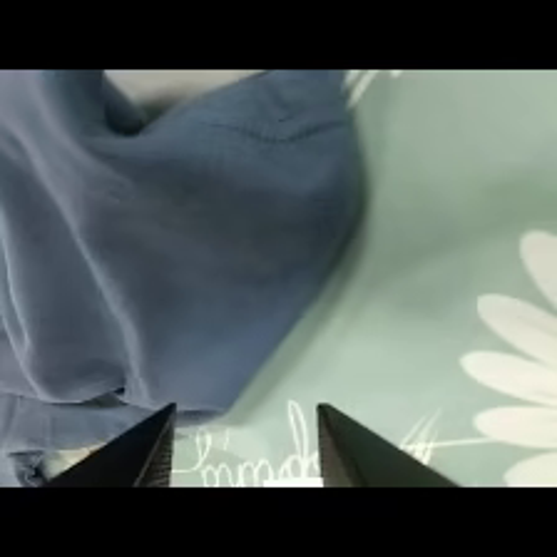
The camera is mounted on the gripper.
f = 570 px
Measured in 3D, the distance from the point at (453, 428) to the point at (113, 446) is 0.12 m.
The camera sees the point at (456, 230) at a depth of 0.17 m.
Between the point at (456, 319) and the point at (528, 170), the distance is 0.05 m.
